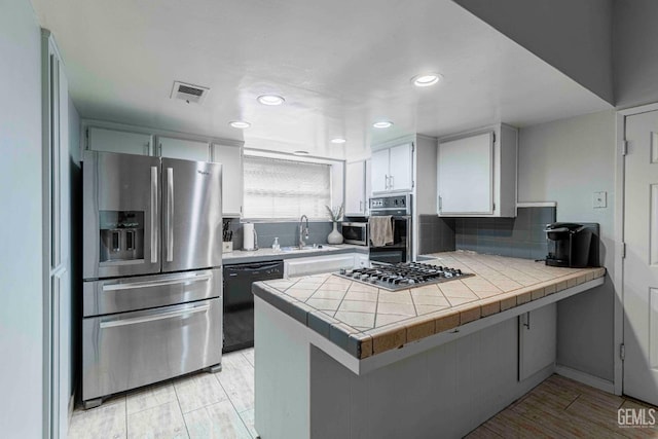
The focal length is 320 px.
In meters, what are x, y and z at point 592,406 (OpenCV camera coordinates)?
(1.82, 1.29, 2.19)

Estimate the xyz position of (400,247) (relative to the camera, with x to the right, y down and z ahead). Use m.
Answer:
(0.72, 0.28, 3.19)

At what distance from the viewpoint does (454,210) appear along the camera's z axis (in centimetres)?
302

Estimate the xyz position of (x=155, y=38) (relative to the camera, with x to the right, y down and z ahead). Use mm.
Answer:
(-763, -797, 1397)

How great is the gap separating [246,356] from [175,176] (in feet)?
5.75

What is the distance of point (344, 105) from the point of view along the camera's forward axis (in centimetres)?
222

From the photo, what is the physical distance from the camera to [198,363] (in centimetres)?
259

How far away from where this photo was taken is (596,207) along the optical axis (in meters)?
2.39

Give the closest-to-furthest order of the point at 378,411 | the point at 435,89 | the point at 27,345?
the point at 27,345 < the point at 378,411 < the point at 435,89

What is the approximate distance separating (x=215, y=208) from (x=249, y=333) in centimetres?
130

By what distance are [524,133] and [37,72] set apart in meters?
3.28

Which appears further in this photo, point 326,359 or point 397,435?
point 397,435

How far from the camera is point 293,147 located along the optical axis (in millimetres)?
3686

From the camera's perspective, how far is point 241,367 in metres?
2.76

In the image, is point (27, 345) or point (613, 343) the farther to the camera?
point (613, 343)

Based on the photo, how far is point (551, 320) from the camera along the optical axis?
2.56 m

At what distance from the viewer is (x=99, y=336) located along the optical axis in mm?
2217

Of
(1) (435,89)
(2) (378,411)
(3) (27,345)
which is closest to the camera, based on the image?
(3) (27,345)

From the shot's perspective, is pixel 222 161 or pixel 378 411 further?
pixel 222 161

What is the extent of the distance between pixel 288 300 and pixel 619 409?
7.98ft

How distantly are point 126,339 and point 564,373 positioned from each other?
3.42 metres

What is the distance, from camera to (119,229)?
7.62 ft

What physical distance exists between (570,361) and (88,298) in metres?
3.68
